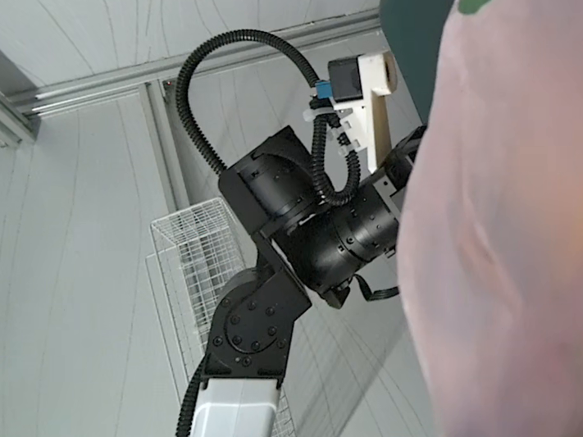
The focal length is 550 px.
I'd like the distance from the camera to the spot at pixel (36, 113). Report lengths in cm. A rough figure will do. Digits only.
97
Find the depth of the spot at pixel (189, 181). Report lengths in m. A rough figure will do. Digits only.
0.96
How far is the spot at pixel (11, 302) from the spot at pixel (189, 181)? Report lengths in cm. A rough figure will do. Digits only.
26
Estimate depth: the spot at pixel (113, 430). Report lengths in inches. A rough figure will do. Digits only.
35
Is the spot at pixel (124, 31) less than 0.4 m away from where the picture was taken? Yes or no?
no
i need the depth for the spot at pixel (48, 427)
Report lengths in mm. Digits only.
904
